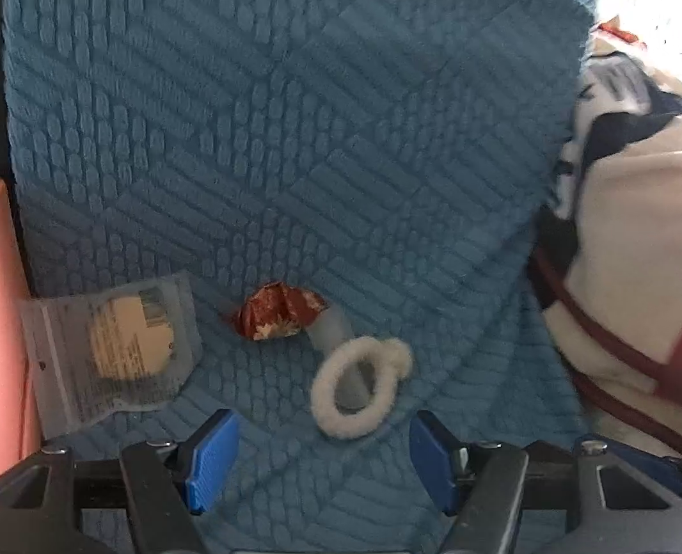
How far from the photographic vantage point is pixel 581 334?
319 mm

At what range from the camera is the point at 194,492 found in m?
0.091

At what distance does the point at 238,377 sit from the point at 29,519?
0.234 metres

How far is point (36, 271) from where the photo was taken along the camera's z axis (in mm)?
245

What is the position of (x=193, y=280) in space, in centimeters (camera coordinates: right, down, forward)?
(-9.2, 0.1, 29.0)

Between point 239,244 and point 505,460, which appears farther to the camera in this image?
point 239,244

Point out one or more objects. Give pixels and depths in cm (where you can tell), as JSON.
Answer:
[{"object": "blue textured blanket", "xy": [294, 131], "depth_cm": 25.7}, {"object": "fluffy white hair tie", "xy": [355, 389]}, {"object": "crumpled red wrapper", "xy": [277, 313], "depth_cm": 28.7}]

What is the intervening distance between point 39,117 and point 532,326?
0.357 meters

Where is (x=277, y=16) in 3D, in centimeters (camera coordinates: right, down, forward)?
(-3.1, -13.2, 21.4)

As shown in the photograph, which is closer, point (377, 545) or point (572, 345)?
point (377, 545)

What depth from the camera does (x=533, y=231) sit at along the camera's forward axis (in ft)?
1.167

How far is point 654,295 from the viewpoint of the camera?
0.262 meters

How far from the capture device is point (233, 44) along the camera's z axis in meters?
0.216

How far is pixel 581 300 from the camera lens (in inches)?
12.62

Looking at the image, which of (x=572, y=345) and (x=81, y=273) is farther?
(x=572, y=345)

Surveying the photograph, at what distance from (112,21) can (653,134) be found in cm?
34.8

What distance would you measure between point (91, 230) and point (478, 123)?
24.4 cm

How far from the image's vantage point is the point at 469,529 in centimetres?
6.7
